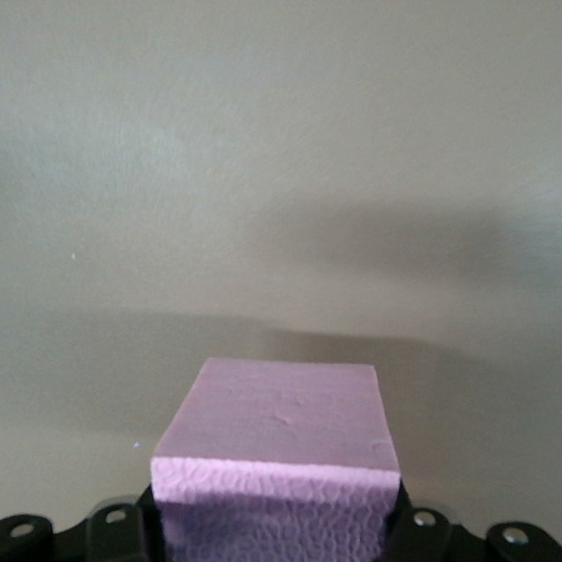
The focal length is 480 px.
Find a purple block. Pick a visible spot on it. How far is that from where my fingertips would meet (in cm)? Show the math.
Where the fingertips would meet: at (282, 487), depth ~ 16.4 cm
Purple block: at (277, 476), depth ~ 11.6 cm
Forward = object depth - fingertip depth = 11.6 - 16.4 = -4.8 cm
Right of the fingertips ~ 0.2 cm
Down from the fingertips ~ -2.1 cm
Straight-line distance = sqrt(forward**2 + right**2 + down**2) = sqrt((-4.8)**2 + 0.2**2 + (-2.1)**2) = 5.2 cm
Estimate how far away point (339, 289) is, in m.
0.235
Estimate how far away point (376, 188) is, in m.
0.224
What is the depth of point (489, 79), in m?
0.212
